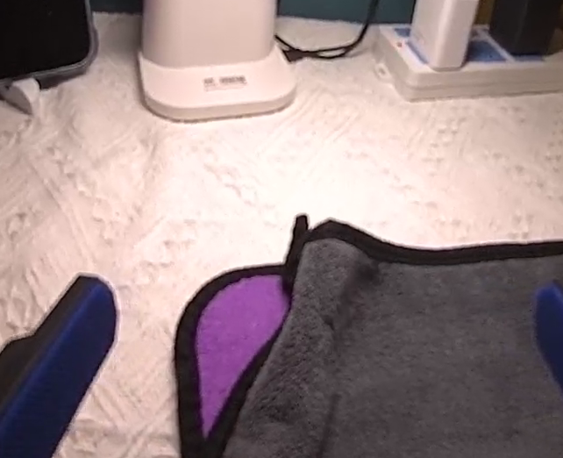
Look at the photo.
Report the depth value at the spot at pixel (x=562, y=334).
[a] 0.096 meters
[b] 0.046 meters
a
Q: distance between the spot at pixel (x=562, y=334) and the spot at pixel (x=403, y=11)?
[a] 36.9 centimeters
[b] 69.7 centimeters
a
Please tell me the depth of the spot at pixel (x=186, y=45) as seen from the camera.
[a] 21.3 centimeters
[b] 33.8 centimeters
b
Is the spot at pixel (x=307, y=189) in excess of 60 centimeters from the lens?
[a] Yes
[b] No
b
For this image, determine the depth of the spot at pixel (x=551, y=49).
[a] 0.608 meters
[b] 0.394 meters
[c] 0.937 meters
b
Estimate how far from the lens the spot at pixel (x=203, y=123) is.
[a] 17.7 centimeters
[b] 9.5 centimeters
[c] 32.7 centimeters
c
